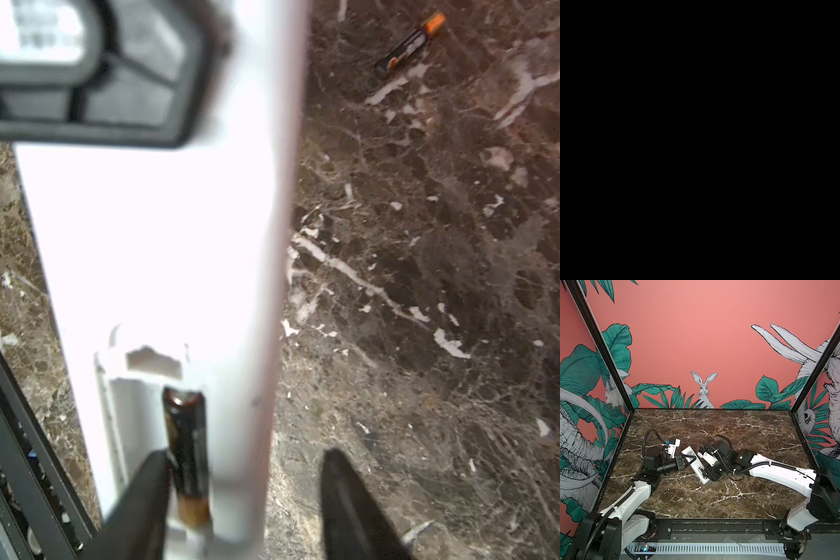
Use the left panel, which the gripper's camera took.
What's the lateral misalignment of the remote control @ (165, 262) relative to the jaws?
Roughly 0.5 in left.
